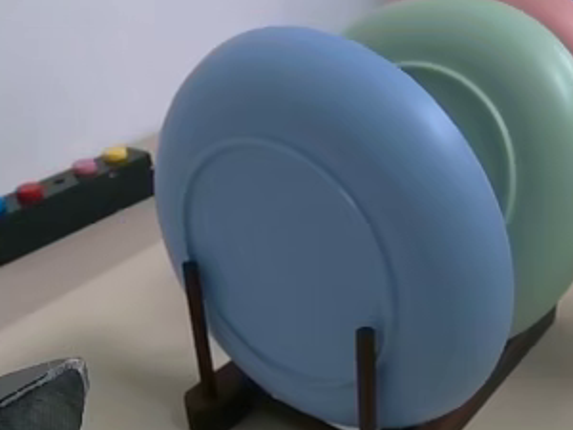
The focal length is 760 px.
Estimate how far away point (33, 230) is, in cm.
62.2
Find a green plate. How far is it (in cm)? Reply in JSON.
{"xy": [495, 67], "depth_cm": 33.5}
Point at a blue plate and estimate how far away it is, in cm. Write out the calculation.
Location: (325, 195)
Edges: (228, 43), (441, 414)
Size in the image = sqrt((441 - 228)**2 + (414 - 43)**2) = 428 px
Actual size ~ 17.5 cm
Depth = focal length * actual size / size in the image = 760 * 17.5 / 428 = 31.1 cm
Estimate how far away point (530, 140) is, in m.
0.333
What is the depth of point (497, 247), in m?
0.276
